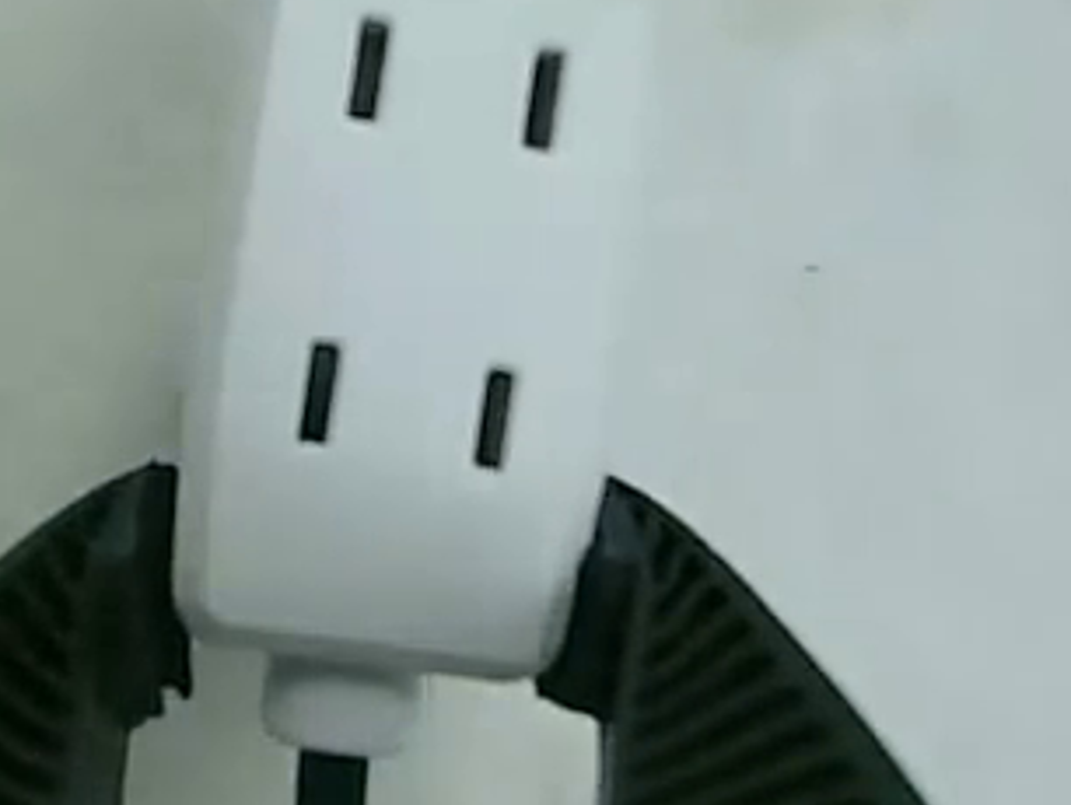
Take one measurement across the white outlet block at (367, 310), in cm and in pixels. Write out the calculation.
Actual size: about 3.0 cm
Endpoints: (212, 291), (611, 340)
Size in pixels = sqrt((611 - 212)^2 + (340 - 291)^2) = 402 px
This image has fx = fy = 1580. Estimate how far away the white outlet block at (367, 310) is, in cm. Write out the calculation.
Depth = focal length * actual size / size in pixels = 1580 * 3.0 / 402 = 11.8 cm
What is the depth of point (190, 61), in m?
0.181
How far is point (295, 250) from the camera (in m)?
0.118
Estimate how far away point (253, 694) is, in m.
0.173
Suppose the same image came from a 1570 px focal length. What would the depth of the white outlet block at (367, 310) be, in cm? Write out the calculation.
Depth = focal length * actual size / size in pixels = 1570 * 3.0 / 402 = 11.7 cm
